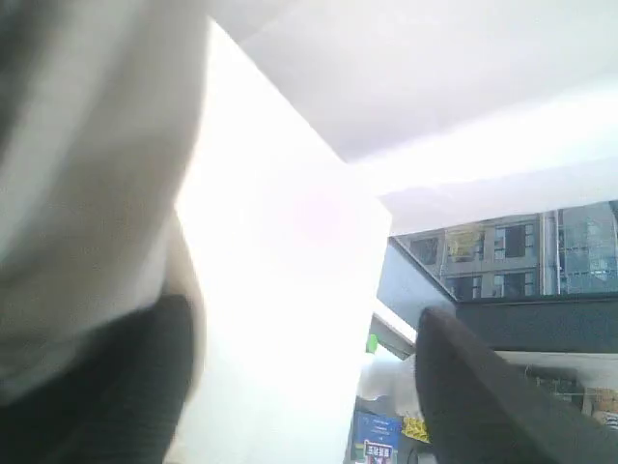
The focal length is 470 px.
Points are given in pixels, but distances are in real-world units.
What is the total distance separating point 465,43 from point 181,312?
1.552 feet

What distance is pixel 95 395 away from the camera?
0.073 meters

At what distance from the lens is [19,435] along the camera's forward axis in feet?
0.200

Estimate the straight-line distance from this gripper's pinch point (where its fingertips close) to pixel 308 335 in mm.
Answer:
333

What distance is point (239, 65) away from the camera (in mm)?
435

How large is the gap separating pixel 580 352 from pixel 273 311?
1901 millimetres

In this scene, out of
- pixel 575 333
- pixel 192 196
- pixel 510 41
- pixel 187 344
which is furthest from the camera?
pixel 575 333

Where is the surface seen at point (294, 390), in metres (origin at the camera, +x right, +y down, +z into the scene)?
(-0.012, 0.155, 0.417)

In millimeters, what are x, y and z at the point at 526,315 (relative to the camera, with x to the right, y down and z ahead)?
(967, 456, 2118)

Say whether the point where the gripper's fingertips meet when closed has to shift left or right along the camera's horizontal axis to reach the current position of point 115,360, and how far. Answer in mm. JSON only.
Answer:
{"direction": "left", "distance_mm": 33}

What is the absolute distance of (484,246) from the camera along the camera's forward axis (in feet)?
9.502

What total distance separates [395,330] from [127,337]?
1.844 meters

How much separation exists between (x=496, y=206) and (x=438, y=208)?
7.7 centimetres

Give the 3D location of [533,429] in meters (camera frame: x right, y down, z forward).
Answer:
(0.033, 0.031, 0.069)

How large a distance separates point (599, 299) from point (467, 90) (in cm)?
182.3

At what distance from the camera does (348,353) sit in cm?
48.0

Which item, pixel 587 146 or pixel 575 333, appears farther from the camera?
pixel 575 333

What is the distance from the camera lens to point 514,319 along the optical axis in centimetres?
214.3

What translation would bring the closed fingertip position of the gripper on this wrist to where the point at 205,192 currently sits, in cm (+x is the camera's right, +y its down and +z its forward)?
(-8.1, -4.7, 25.9)

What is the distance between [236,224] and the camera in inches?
15.68

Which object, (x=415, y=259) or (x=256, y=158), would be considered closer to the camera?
(x=256, y=158)

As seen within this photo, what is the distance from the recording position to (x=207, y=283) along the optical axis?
367 mm

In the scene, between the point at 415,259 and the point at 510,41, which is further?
the point at 415,259

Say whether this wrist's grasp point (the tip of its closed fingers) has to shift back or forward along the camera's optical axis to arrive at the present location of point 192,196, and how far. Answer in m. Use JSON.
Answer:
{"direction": "forward", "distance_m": 0.249}

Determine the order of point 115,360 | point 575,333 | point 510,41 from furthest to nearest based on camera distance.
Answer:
point 575,333 → point 510,41 → point 115,360

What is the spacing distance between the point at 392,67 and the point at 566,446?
1.709 ft

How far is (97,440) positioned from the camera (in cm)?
6.7
